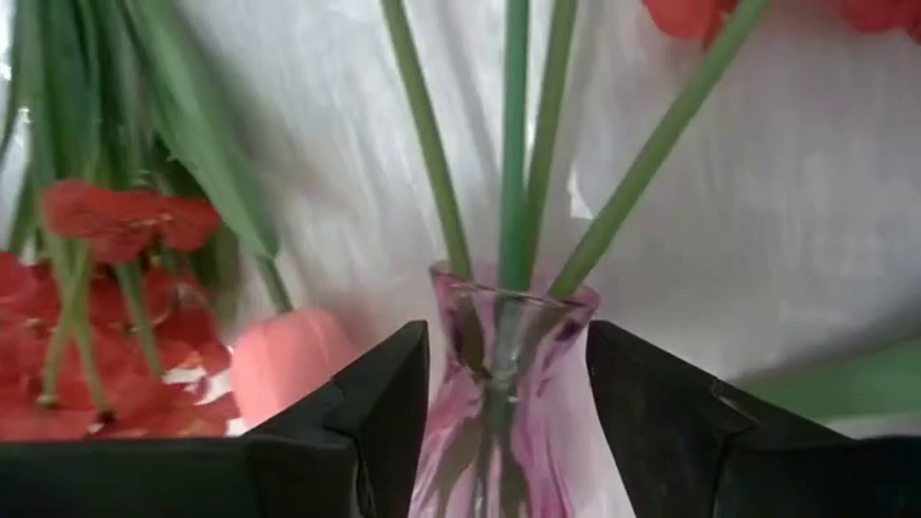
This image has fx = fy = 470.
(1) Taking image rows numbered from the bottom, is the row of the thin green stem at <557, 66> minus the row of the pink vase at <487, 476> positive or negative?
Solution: positive
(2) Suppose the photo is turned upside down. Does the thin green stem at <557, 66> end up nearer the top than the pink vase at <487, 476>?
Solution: no
